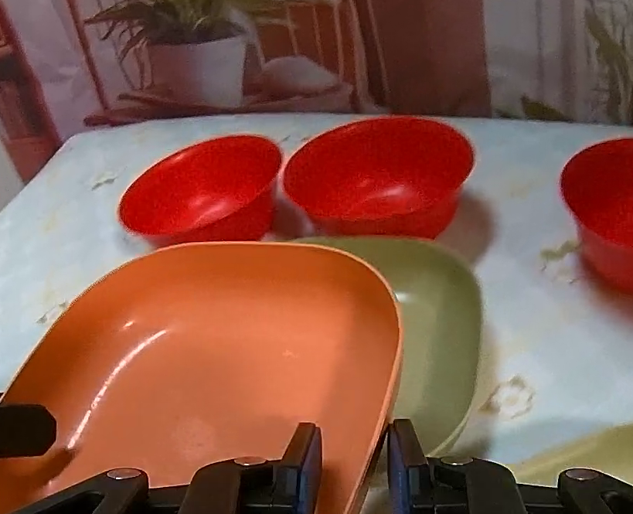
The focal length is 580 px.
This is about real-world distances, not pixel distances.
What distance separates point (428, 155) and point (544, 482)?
0.246m

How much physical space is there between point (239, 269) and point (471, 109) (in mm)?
444

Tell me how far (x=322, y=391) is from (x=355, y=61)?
493 millimetres

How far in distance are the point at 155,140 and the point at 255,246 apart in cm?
43.1

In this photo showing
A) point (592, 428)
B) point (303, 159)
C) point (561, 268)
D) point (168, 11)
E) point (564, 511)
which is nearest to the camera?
point (564, 511)

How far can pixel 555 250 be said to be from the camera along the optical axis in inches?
13.24

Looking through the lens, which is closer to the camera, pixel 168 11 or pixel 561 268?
pixel 561 268

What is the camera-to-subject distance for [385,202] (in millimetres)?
401

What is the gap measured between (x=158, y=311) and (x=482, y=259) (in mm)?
209

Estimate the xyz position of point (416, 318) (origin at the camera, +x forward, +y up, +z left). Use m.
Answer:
(0.305, -0.033, -0.054)

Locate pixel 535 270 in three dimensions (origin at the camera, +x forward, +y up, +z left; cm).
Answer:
(32.7, -0.7, -13.0)

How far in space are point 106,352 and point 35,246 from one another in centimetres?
32.3

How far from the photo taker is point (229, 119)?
0.595 m

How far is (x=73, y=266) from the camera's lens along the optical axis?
0.429 metres

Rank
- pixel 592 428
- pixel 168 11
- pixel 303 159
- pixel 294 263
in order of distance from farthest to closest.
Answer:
pixel 168 11, pixel 303 159, pixel 592 428, pixel 294 263

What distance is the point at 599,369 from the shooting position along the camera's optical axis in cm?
26.2

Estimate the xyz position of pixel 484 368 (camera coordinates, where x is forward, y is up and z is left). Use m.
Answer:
(0.280, -0.056, -0.085)

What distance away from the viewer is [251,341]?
197 millimetres

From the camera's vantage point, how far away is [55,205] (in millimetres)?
526

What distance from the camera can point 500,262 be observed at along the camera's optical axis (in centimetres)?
33.8

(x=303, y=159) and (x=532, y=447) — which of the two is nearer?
(x=532, y=447)

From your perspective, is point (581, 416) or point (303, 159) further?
point (303, 159)

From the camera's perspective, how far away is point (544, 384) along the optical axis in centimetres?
26.4
